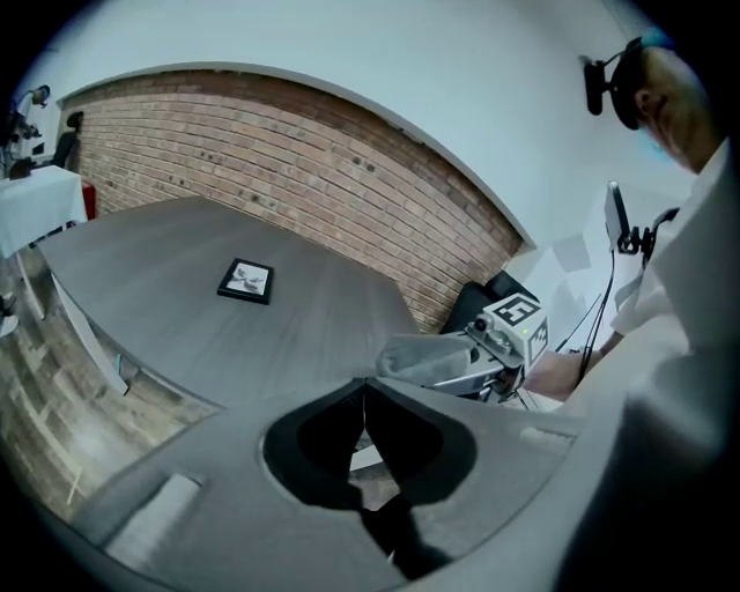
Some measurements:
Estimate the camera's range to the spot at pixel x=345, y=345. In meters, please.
Around 0.394 meters.
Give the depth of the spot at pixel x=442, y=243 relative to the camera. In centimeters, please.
That's 94.1 centimeters.
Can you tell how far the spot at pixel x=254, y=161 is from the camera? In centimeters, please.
Somewhere near 64.6 centimeters.
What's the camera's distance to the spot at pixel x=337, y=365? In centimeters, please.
Depth: 33.4 centimeters.
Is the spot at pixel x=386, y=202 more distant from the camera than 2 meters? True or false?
false
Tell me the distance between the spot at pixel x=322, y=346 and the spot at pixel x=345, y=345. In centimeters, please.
About 5.9 centimeters.
